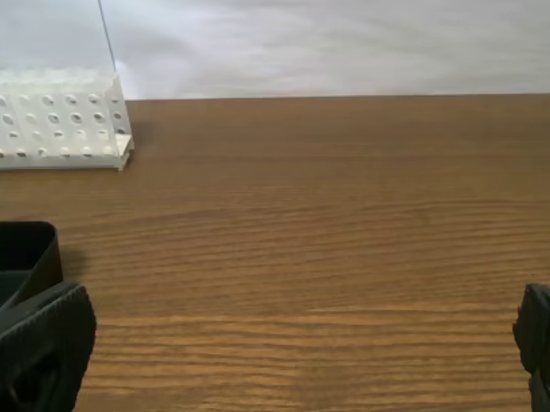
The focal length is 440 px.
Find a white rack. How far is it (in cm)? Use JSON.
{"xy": [30, 118], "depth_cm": 42.7}
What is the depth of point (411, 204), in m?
0.416
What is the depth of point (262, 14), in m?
0.568
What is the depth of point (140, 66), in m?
0.591
